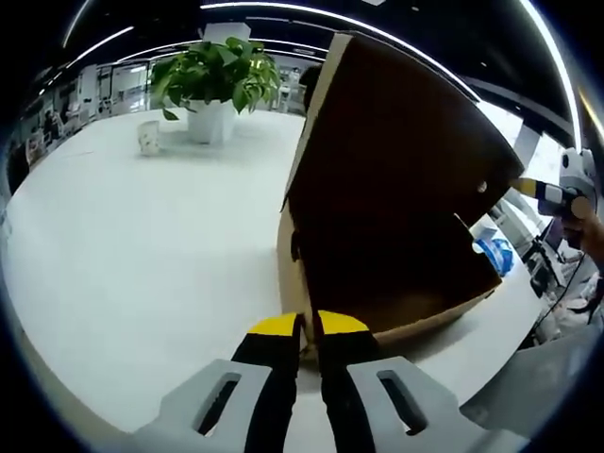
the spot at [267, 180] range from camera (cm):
38.2
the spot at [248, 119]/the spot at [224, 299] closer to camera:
spot at [224, 299]
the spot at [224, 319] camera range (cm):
17.2
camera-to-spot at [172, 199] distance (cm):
27.8
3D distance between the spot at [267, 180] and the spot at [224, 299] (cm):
25.5
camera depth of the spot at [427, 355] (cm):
17.7
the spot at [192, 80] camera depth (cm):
29.4
